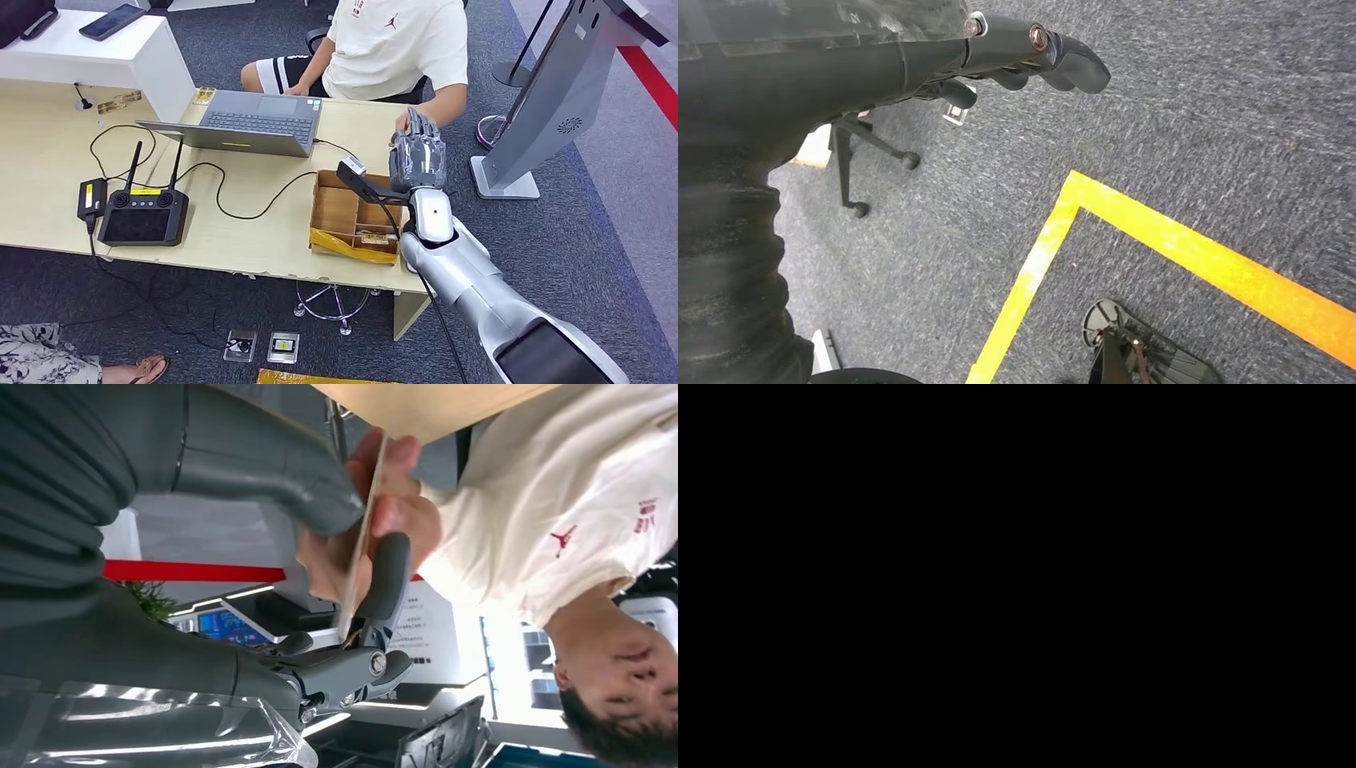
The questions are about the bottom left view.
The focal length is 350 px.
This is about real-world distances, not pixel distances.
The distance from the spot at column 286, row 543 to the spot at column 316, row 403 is 1.8 ft.
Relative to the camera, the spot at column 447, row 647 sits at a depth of 17.3 ft.
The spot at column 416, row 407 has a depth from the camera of 1.5 ft.
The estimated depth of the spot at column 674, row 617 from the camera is 4.2 ft.
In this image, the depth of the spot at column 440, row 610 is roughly 17.4 ft.
